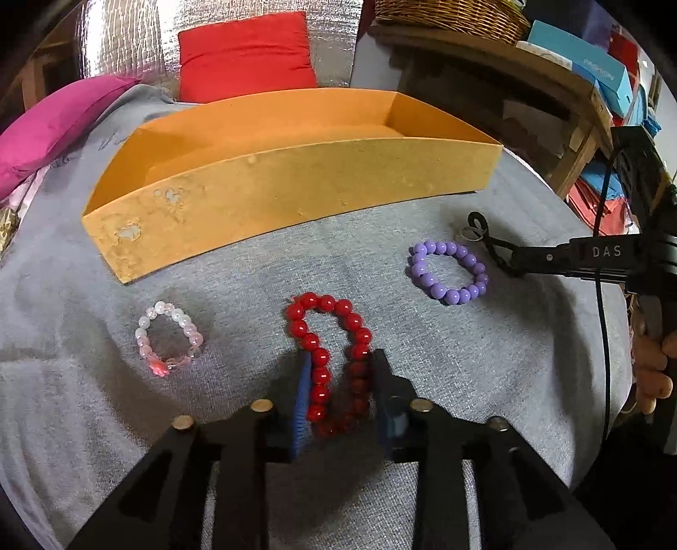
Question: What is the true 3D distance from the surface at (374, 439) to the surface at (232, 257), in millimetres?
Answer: approx 135 millimetres

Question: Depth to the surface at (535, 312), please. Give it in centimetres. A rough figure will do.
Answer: Maybe 16 centimetres.

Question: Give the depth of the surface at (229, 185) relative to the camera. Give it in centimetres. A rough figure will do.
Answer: It's about 13 centimetres away.

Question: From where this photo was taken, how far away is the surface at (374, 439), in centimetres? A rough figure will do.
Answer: The camera is 10 centimetres from the surface at (374, 439).

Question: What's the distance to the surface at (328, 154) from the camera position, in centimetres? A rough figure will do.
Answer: Roughly 14 centimetres.

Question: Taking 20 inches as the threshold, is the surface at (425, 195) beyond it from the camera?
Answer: No

